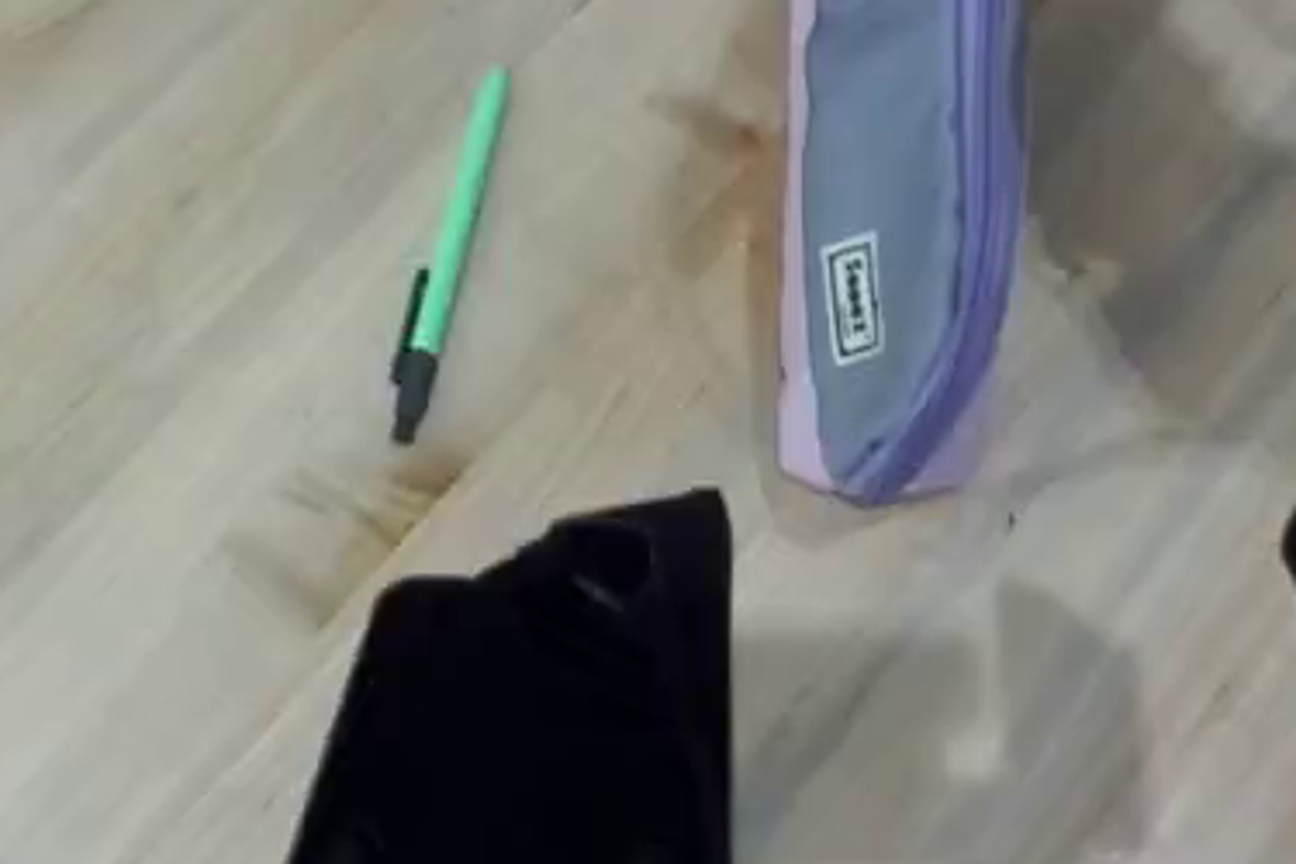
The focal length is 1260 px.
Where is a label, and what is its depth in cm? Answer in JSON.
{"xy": [851, 254], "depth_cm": 39.8}
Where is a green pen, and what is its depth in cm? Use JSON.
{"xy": [437, 281], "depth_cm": 44.7}
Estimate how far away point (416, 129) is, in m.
0.468
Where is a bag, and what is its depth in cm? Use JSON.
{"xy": [907, 88], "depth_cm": 38.9}
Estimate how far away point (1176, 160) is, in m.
0.478
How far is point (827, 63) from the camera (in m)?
0.419
